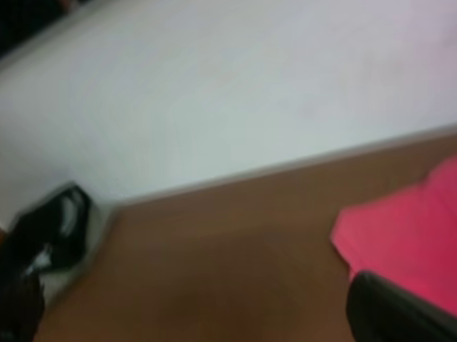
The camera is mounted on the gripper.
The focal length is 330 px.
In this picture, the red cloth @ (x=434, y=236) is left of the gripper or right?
Looks like right.

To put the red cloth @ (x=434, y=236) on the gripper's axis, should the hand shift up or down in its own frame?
It's down.

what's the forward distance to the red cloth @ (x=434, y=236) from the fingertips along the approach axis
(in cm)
24.0 cm ahead.

